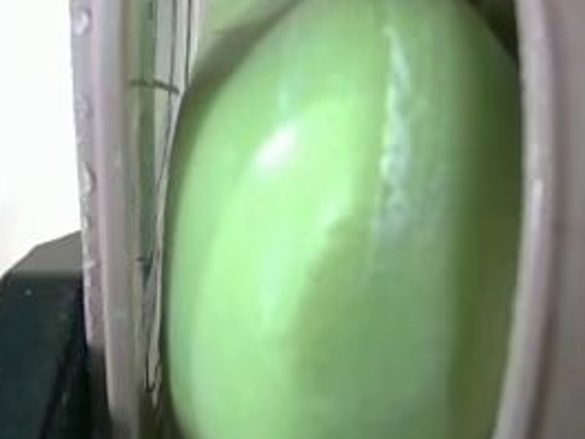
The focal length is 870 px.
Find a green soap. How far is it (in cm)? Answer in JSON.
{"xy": [333, 271], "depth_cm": 5.3}
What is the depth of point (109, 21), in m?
0.06
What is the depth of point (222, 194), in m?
0.06
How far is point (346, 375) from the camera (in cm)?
5.5
